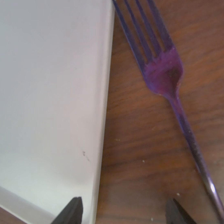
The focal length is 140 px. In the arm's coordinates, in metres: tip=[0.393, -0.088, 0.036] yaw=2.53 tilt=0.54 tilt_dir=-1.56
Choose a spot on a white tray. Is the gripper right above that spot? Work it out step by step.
White tray: at (11, 95)
Spot straight below the gripper: (126, 194)
Offset right in the image: about -0.131 m
Offset up in the image: about 0.077 m
Image right, in the arm's axes = (cos(yaw), sin(yaw)) = (cos(2.53), sin(2.53)) = (-0.819, 0.574)
Image up, in the arm's axes = (-sin(yaw), cos(yaw)) = (-0.574, -0.819)
Move = offset right * image right + offset up * image up = -0.131 * (-0.819, 0.574) + 0.077 * (-0.574, -0.819) = (0.063, -0.138) m
Goal = tip + move = (0.393, -0.088) + (0.063, -0.138) = (0.456, -0.226) m
Length of the move = sqrt(0.063^2 + (-0.138)^2) = 0.152 m
Lined up (within 0.02 m)? 0.152 >= 0.02, so no
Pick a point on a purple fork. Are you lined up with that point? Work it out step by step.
Purple fork: at (163, 70)
Spot straight below the gripper: (126, 194)
Offset right in the image: about 0.026 m
Offset up in the image: about 0.083 m
Image right, in the arm's axes = (cos(yaw), sin(yaw)) = (cos(2.53), sin(2.53)) = (-0.819, 0.574)
Image up, in the arm's axes = (-sin(yaw), cos(yaw)) = (-0.574, -0.819)
Move = offset right * image right + offset up * image up = 0.026 * (-0.819, 0.574) + 0.083 * (-0.574, -0.819) = (-0.069, -0.053) m
Goal = tip + move = (0.393, -0.088) + (-0.069, -0.053) = (0.324, -0.141) m
Length of the move = sqrt((-0.069)^2 + (-0.053)^2) = 0.087 m
Lined up (within 0.02 m)? 0.087 >= 0.02, so no
